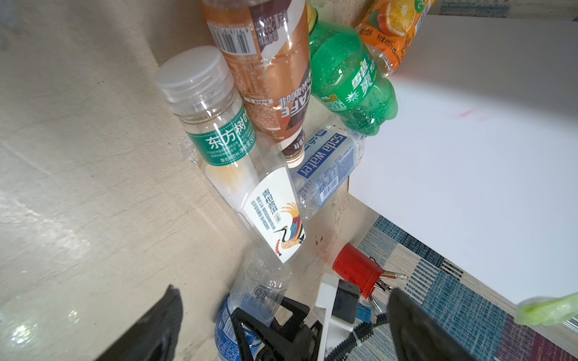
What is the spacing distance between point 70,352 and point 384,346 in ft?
2.56

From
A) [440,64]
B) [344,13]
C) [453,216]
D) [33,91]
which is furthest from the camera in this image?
[453,216]

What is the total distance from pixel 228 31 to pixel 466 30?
34.9 cm

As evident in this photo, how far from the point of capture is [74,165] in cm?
13.0

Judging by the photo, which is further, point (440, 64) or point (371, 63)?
point (440, 64)

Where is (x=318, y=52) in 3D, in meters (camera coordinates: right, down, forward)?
(0.023, -0.097, 0.181)

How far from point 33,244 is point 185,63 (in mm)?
134

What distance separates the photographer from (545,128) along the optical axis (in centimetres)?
19.7

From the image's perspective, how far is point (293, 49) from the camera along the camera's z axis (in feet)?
0.41

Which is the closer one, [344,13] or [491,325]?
[344,13]

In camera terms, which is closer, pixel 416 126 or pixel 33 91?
pixel 33 91

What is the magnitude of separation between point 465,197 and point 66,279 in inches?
15.59

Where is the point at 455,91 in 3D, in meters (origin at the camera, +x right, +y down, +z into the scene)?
(0.171, -0.086, 0.235)

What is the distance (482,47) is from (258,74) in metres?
0.30

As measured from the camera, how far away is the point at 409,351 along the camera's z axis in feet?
0.28

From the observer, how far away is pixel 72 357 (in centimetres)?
18.7

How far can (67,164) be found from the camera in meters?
0.13

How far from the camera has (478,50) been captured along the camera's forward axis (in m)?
0.27

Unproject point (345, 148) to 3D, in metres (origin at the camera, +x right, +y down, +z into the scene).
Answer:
(0.065, -0.036, 0.270)

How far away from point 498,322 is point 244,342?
0.83 meters

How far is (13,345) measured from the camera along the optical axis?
0.15 meters

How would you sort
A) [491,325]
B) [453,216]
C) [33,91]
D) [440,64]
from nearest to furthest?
[33,91], [440,64], [453,216], [491,325]

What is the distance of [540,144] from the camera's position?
0.20 metres
